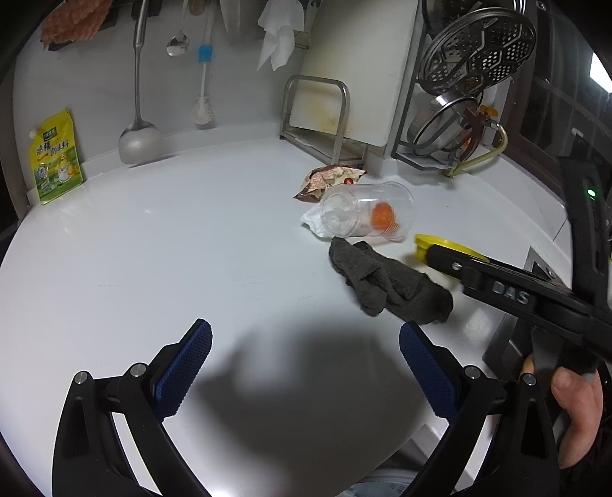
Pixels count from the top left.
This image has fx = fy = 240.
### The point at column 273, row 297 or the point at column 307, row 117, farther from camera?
the point at column 307, row 117

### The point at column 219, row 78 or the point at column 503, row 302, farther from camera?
the point at column 219, row 78

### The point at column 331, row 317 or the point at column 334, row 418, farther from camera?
the point at column 331, row 317

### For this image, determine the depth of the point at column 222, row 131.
45.6 centimetres

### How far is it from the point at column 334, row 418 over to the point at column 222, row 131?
55.4 centimetres

